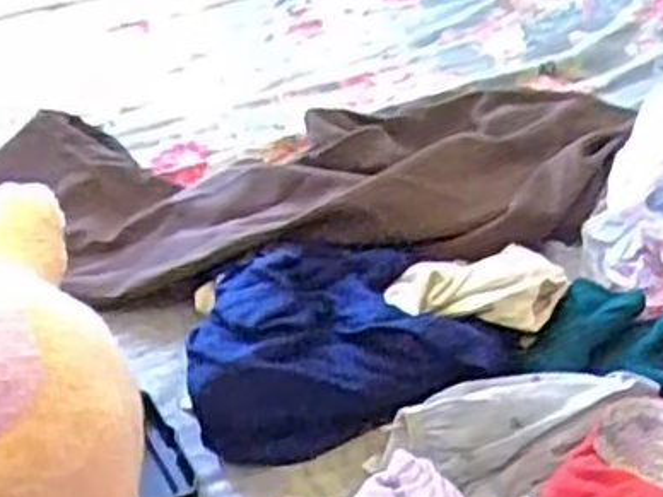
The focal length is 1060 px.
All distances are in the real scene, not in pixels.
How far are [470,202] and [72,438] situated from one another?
1.239ft

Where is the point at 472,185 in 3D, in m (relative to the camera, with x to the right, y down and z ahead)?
(0.103, -0.046, 0.768)

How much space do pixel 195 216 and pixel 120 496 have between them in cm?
34.7

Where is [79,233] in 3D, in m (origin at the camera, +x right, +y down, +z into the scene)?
(-0.204, -0.012, 0.867)

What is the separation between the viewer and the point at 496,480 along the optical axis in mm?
606

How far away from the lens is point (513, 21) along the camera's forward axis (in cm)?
115.5

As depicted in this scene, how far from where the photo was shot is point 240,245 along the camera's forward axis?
77.0 centimetres

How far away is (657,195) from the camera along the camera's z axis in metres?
0.736

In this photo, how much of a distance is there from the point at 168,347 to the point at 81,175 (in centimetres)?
21.9

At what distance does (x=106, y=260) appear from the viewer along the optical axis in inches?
33.18

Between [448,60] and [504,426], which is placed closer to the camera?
[504,426]

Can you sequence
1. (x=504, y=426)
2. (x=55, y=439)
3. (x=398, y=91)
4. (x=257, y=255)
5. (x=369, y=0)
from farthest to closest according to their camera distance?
(x=369, y=0), (x=398, y=91), (x=257, y=255), (x=504, y=426), (x=55, y=439)

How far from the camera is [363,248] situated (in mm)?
740

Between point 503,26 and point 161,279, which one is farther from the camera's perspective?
point 503,26

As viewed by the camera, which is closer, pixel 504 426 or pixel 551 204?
pixel 504 426

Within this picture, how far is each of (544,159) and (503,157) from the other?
0.104 feet

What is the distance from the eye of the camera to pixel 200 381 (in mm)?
668

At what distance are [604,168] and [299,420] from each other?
28.7 cm

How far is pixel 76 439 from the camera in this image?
1.537 ft

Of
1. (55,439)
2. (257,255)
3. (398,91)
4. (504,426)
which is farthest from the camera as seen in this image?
(398,91)

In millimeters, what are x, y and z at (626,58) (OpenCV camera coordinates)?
(303, -195, 1076)

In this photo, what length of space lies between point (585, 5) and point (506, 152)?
481mm

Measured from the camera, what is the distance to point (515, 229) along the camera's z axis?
0.737 m
